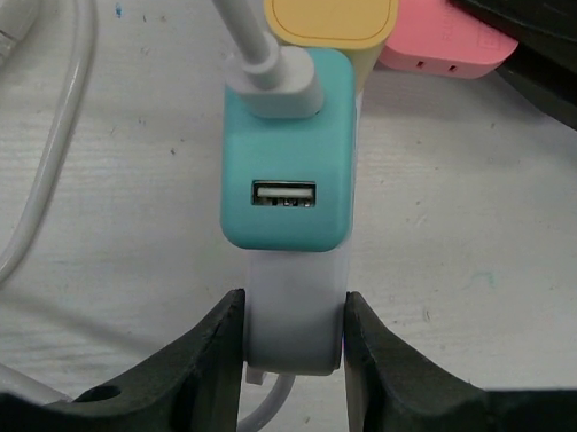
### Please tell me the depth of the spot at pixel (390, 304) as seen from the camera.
About 217 mm from the camera.

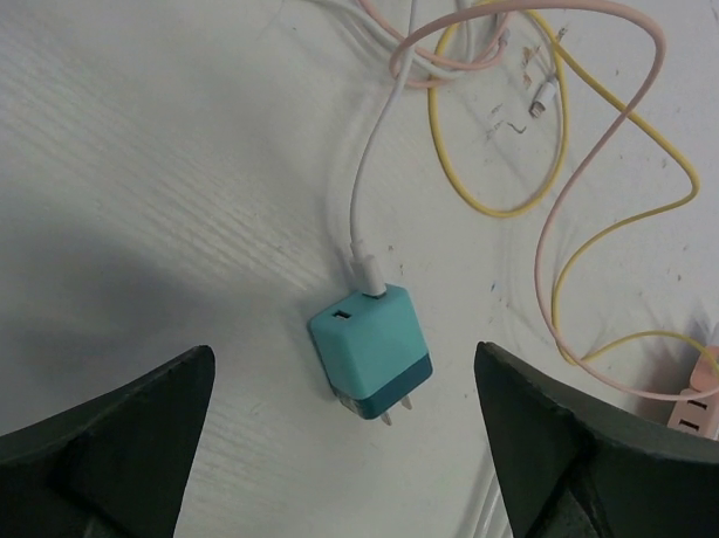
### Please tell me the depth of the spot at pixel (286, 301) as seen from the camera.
About 188 mm from the camera.

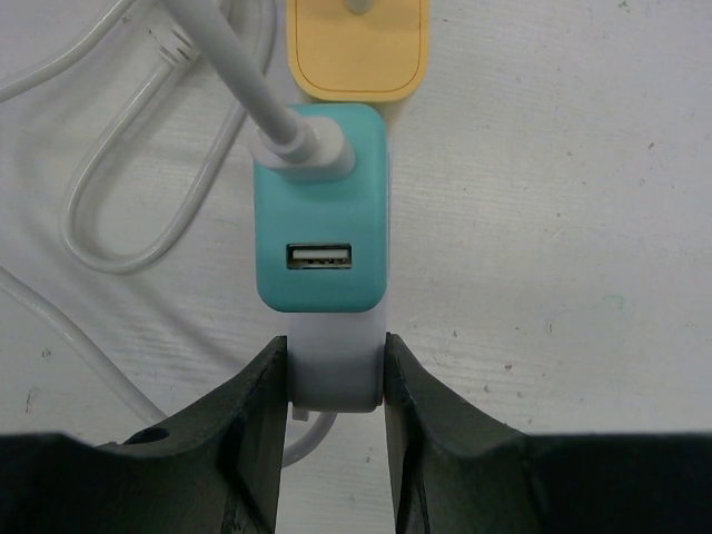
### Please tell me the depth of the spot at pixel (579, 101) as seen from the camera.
About 213 mm from the camera.

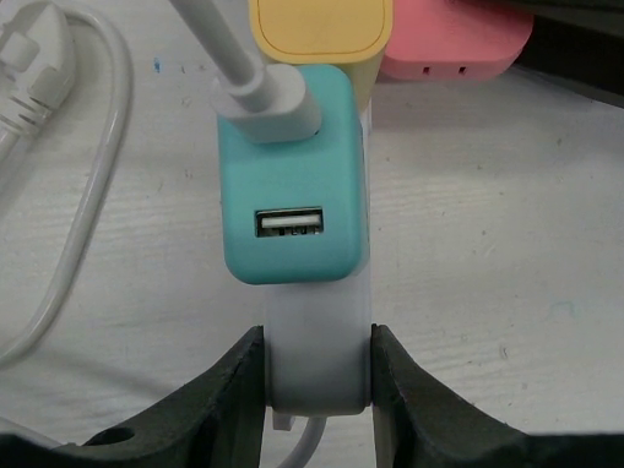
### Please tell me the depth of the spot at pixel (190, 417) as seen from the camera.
About 83 mm from the camera.

